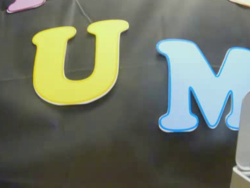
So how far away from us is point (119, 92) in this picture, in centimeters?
roughly 62.9 centimeters
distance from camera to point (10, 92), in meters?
roughly 0.650 meters
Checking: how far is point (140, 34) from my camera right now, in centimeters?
roughly 66.6 centimeters
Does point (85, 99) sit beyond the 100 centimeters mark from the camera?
nope
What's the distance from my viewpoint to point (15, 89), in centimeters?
roughly 65.1 centimeters
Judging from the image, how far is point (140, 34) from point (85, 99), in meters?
roughly 0.294 meters
